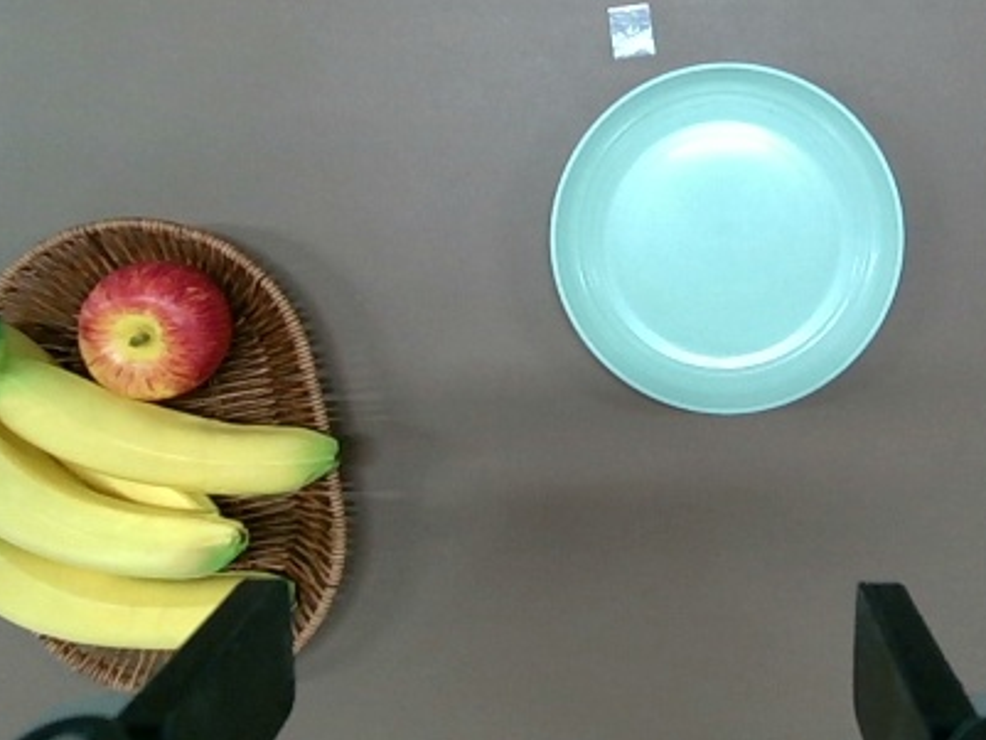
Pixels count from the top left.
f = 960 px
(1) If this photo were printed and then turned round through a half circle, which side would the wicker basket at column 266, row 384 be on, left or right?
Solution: right
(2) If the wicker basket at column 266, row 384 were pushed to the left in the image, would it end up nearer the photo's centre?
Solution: no
